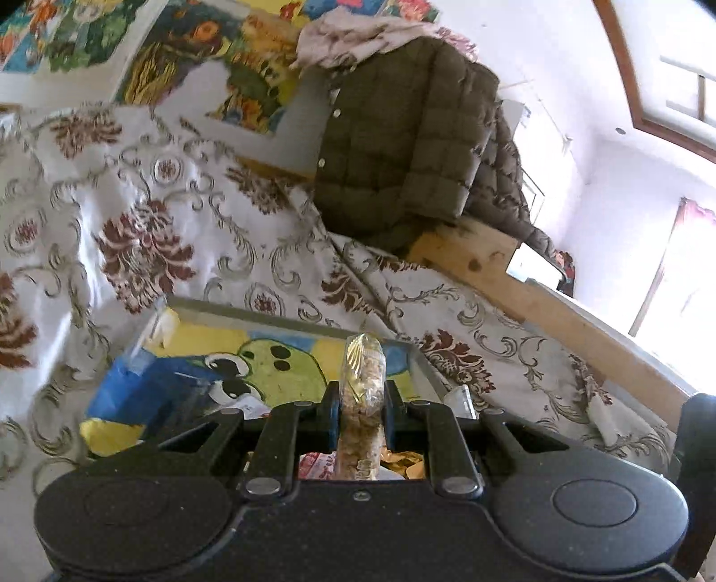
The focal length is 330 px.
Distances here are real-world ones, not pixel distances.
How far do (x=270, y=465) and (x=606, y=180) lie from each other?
3.14 m

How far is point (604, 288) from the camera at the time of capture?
215.0 cm

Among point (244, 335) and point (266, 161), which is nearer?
point (244, 335)

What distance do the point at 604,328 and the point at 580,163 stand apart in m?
2.40

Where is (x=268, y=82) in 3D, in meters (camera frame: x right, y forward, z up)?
(-0.279, 0.803, 0.677)

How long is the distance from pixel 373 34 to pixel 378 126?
0.30 metres

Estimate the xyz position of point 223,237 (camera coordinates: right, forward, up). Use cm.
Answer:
(-21.8, 48.8, 11.3)

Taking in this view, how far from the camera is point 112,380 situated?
0.681ft

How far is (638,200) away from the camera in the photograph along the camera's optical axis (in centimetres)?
192.2

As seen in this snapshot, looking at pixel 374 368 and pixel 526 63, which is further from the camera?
pixel 526 63

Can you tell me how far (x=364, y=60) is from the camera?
67.0 centimetres

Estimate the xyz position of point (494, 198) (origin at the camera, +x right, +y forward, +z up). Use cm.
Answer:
(33.1, 76.2, 27.9)

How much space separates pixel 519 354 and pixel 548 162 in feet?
6.34

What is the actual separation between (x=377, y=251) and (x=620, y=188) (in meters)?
2.63

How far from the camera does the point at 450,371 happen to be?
43.9 centimetres

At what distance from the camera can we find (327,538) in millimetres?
46

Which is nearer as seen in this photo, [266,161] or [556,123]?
[266,161]

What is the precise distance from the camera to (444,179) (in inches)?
24.74

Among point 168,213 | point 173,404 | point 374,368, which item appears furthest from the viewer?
point 168,213

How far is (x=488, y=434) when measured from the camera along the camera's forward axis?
8.3 cm

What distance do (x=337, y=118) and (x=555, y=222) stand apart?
215.4 cm

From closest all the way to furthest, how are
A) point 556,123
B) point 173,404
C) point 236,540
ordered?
point 236,540, point 173,404, point 556,123

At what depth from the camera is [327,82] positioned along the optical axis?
33.12 inches
